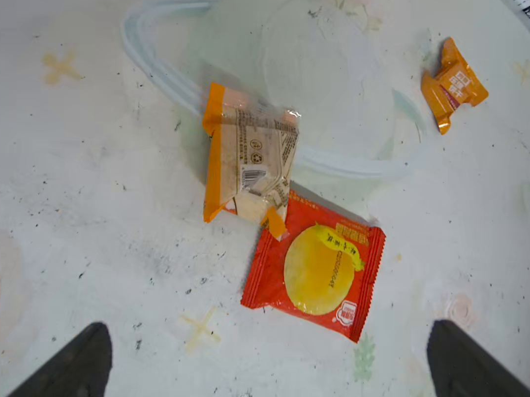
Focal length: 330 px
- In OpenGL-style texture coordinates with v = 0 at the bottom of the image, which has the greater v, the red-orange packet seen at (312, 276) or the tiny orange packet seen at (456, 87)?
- the tiny orange packet
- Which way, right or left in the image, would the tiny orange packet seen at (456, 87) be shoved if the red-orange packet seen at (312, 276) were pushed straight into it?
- right
